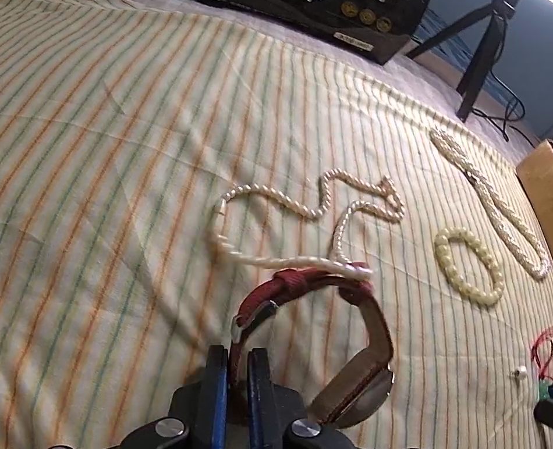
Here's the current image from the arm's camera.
distance the surface at (315, 187) and the wristwatch at (325, 341)
0.082 meters
Camera-to-surface at (350, 57) range?
0.335 meters
As seen in the photo, which lies farther from the camera: the surface at (283, 22) or the surface at (46, 176)?
the surface at (283, 22)
